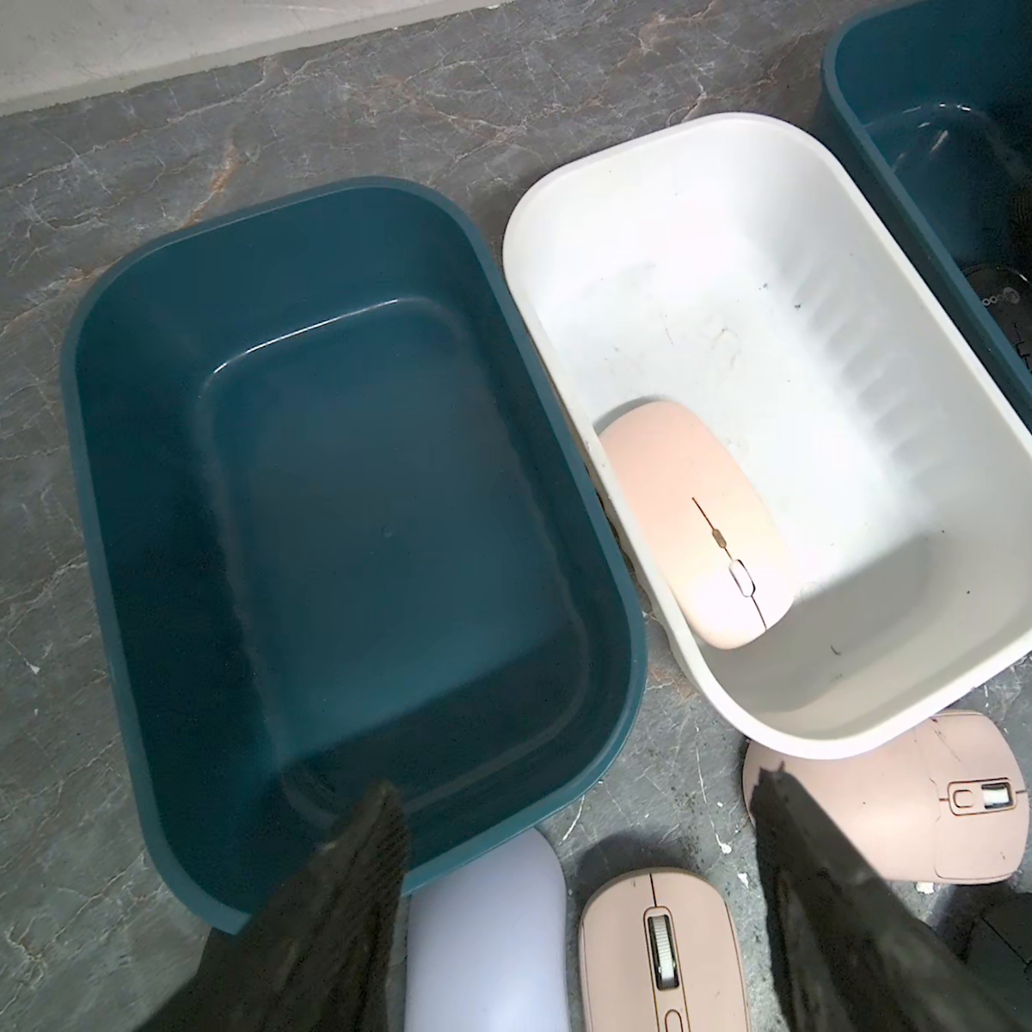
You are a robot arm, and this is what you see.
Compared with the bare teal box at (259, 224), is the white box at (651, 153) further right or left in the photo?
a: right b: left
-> a
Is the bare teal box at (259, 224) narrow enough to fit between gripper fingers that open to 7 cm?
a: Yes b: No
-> b
